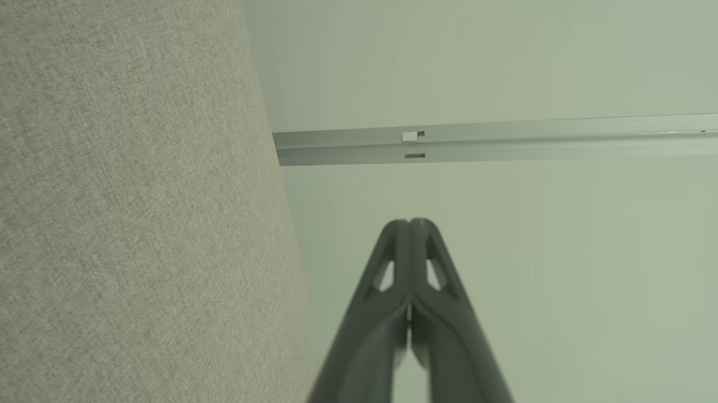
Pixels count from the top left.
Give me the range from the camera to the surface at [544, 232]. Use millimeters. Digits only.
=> 759
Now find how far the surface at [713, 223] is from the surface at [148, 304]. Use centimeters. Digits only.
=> 84.0
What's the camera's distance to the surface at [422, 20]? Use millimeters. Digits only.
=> 621
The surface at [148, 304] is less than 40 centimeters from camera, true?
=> Yes.
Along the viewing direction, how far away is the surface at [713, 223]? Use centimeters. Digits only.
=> 69.4
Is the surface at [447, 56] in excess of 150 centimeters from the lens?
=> No.
